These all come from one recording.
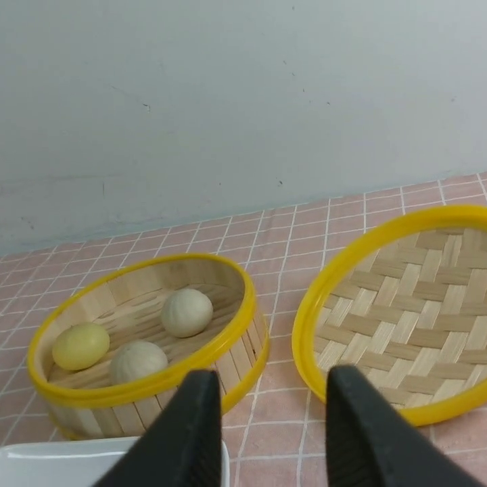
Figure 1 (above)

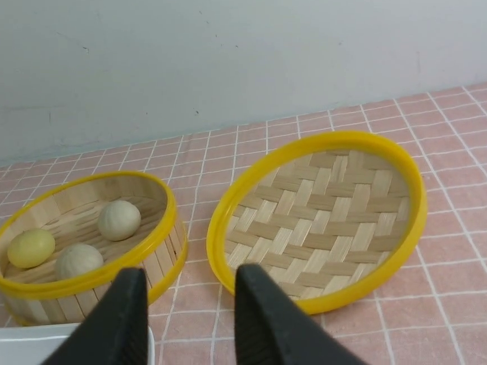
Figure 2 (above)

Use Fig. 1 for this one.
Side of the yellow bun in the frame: left.
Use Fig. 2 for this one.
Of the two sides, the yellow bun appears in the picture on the left.
